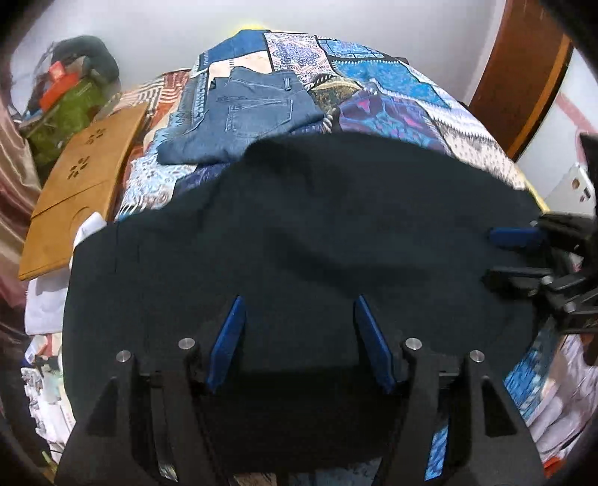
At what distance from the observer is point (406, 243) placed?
0.459ft

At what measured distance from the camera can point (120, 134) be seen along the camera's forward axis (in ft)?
1.276

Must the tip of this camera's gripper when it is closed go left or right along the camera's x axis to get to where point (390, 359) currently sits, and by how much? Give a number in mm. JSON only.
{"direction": "right", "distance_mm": 29}

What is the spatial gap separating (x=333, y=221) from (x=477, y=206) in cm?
14.7

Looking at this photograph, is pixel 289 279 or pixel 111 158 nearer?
pixel 289 279

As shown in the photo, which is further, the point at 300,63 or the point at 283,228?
the point at 300,63

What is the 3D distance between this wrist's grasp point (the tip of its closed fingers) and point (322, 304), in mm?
13

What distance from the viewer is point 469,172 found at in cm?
19.5

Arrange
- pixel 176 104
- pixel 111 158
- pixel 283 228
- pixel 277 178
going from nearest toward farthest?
1. pixel 283 228
2. pixel 277 178
3. pixel 111 158
4. pixel 176 104

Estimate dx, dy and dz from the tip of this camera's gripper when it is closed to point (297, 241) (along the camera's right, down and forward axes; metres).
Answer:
(-0.001, -0.035, 0.014)

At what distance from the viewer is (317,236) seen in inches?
5.70

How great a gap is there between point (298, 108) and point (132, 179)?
0.276 m

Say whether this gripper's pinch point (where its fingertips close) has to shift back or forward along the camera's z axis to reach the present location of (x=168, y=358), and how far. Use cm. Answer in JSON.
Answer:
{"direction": "back", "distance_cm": 7.2}

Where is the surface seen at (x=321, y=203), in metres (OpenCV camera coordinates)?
(0.015, -0.026, 0.155)

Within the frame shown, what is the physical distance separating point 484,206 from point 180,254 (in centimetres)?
27.3

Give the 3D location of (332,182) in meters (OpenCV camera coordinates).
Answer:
(0.023, -0.042, 0.159)

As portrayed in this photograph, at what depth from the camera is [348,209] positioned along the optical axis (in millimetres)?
150

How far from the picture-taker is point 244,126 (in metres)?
0.320

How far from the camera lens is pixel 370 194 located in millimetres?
153

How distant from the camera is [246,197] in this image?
172 mm

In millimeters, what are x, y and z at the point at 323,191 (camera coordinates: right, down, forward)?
(16, -35, 158)

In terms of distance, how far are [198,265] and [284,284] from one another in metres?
0.064

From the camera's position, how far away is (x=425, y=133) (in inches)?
11.32

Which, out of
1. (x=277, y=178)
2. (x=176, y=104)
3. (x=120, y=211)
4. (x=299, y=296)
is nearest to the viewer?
(x=299, y=296)

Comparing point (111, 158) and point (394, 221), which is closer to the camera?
point (394, 221)

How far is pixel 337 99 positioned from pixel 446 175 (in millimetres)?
271

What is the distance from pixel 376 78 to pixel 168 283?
54.2 centimetres
